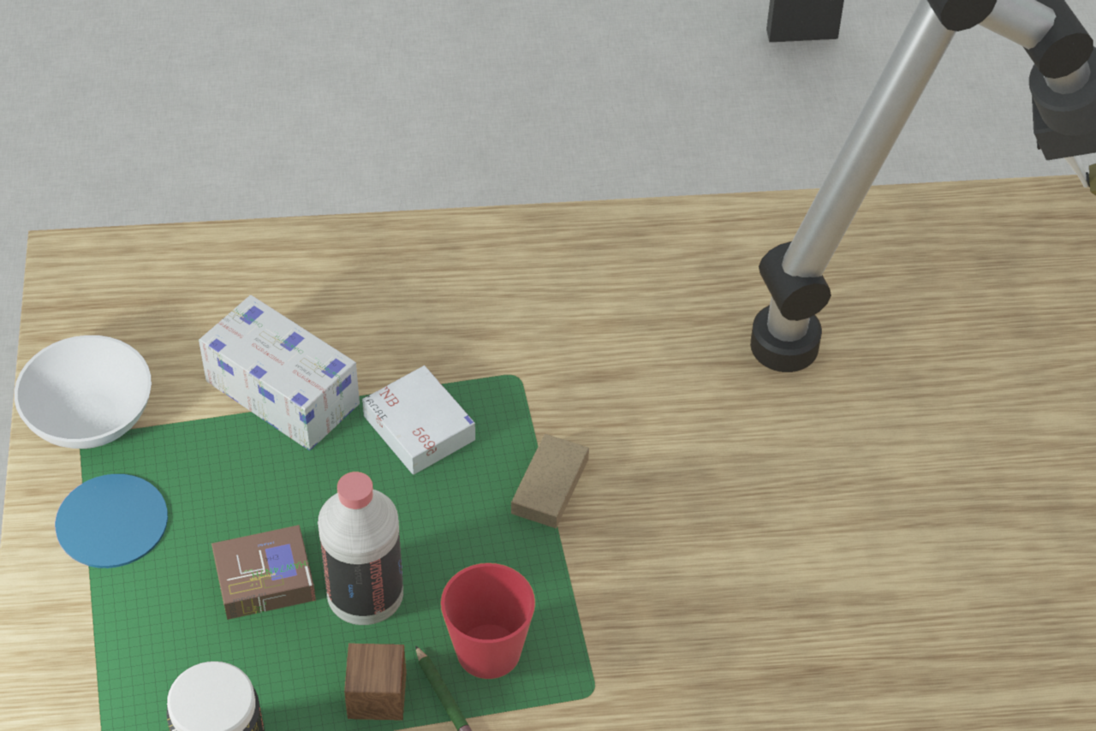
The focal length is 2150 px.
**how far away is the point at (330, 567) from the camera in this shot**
That's 1.90 meters.

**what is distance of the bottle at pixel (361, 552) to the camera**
That's 1.86 meters.

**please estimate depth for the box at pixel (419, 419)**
2.07 meters.

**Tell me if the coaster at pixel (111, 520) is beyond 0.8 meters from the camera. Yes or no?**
yes

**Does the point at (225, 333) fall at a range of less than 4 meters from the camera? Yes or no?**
yes

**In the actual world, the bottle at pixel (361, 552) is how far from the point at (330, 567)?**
They're about 0.05 meters apart.

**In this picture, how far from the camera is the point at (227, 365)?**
The camera is 2.07 meters from the point at (227, 365).

